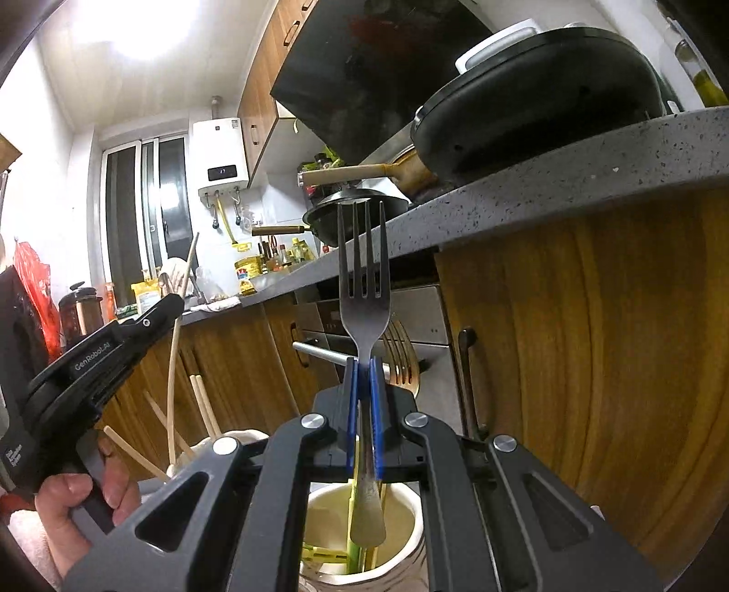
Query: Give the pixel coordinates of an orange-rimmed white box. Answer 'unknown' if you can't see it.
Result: unknown
